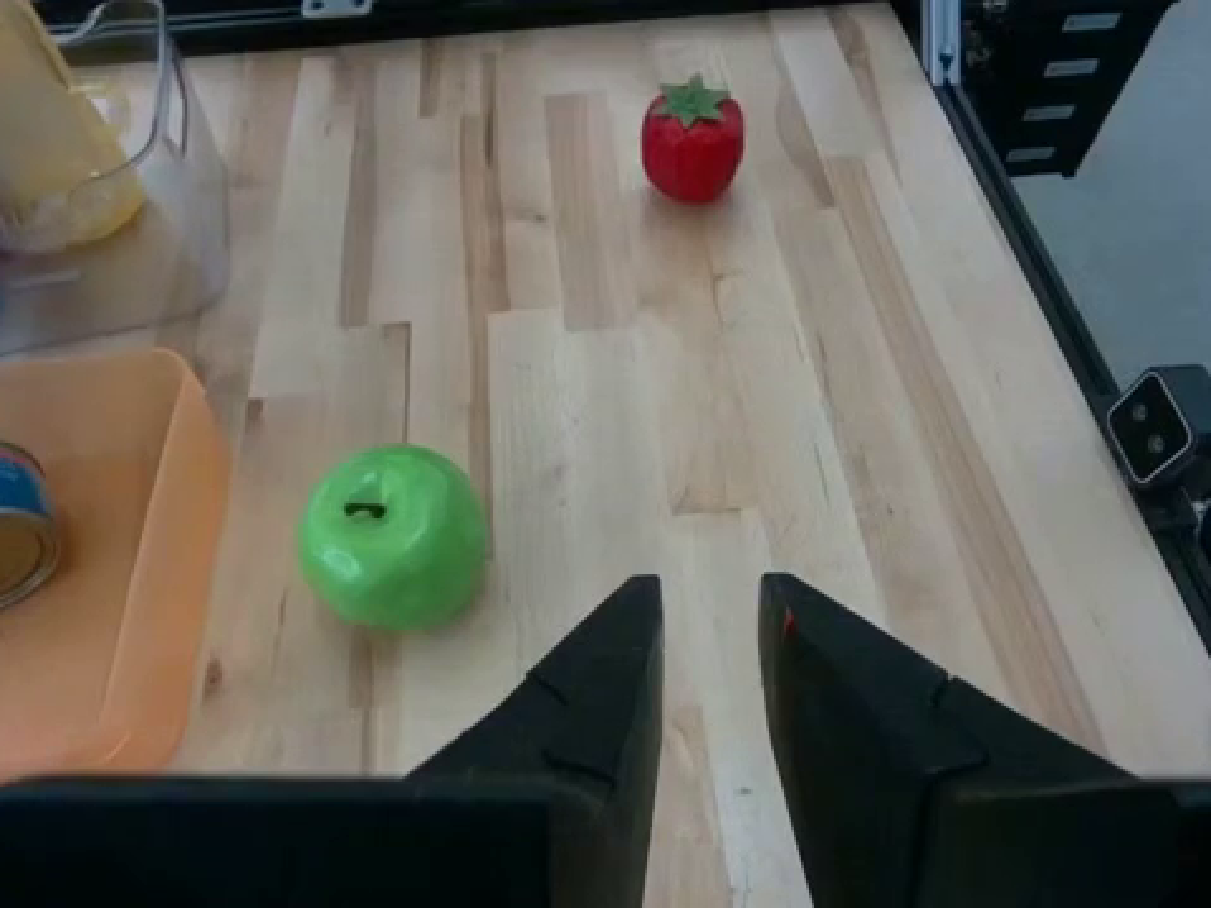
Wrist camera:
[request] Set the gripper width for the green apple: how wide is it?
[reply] 2.9 inches
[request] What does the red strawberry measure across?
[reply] 2.3 inches
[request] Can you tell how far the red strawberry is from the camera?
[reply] 18.6 inches
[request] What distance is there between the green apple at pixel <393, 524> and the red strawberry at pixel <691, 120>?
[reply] 11.6 inches
